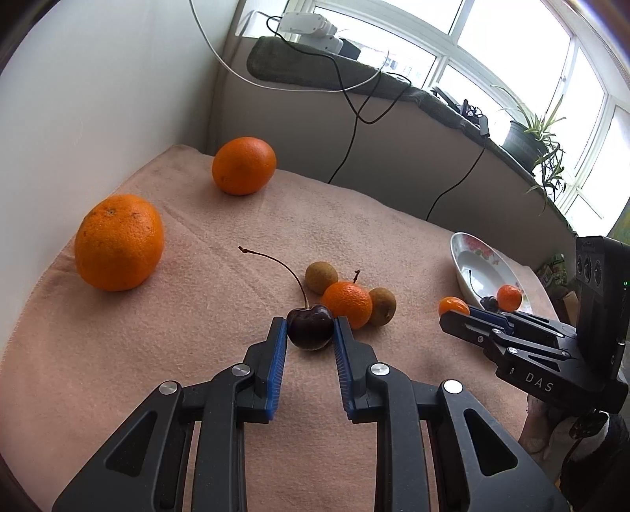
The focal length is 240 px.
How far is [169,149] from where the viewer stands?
0.271 m

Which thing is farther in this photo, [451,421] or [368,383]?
[368,383]

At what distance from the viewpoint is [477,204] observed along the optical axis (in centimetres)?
47.6

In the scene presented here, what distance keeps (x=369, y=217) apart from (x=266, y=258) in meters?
0.152

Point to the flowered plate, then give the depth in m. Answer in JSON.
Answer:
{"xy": [469, 252], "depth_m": 0.297}

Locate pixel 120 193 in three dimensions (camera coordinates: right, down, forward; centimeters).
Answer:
(-19.4, -7.0, 18.4)

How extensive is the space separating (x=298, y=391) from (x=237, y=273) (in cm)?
9.7

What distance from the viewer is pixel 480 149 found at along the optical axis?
383 millimetres

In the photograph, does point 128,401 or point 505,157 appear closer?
point 128,401

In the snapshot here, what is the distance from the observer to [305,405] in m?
0.125

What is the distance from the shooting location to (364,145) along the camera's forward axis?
1.328 ft

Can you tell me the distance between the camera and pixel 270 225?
22.9 cm

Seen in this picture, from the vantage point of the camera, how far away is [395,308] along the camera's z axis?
0.182 meters

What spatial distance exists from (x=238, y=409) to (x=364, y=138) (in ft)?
1.465

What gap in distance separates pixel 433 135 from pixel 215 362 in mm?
494

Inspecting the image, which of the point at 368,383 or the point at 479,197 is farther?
the point at 479,197

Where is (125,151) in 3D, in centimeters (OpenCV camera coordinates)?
(-19.4, -11.6, 17.9)

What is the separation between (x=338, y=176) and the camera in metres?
0.450
